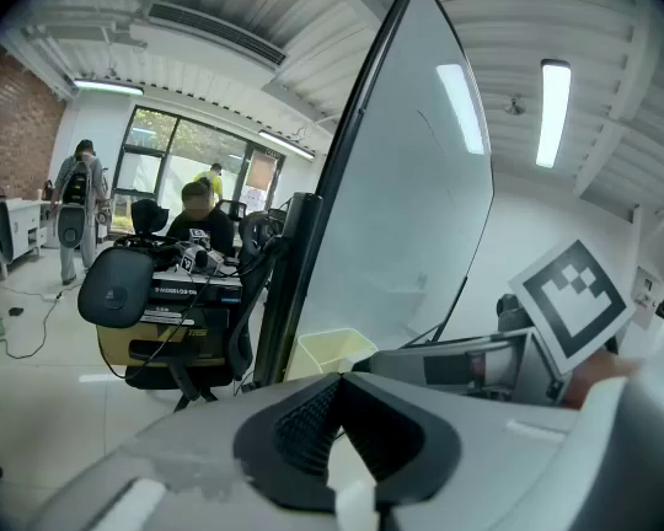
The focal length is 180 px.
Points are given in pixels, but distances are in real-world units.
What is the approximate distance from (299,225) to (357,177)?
98 mm

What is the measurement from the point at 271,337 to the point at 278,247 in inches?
3.94

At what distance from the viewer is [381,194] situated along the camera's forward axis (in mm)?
250

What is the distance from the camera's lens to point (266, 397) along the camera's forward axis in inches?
2.64

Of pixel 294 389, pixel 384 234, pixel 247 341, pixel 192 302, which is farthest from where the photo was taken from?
pixel 247 341

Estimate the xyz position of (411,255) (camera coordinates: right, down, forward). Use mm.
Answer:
(168, -23, 376)

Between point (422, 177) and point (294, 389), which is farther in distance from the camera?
point (422, 177)

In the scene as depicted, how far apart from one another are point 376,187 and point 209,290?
0.62m

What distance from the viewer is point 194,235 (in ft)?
2.06

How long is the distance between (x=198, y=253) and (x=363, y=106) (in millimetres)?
608

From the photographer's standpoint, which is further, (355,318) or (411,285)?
(411,285)

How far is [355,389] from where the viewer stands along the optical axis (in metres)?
0.08

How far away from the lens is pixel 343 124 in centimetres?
17.4

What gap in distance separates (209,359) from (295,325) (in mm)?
679

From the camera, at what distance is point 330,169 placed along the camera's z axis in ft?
0.59

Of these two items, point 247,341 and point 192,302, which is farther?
point 247,341

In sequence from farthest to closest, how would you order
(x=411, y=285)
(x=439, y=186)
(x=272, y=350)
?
(x=411, y=285)
(x=439, y=186)
(x=272, y=350)

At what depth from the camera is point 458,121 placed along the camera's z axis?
13.03 inches

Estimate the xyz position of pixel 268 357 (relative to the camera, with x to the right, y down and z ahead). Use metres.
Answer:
(-0.074, 0.107, 0.196)

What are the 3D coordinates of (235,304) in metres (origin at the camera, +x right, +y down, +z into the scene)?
(-0.364, 0.144, 0.643)

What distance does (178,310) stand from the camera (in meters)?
0.51

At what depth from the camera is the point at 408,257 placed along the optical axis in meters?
0.37

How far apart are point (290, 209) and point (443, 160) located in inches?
14.34
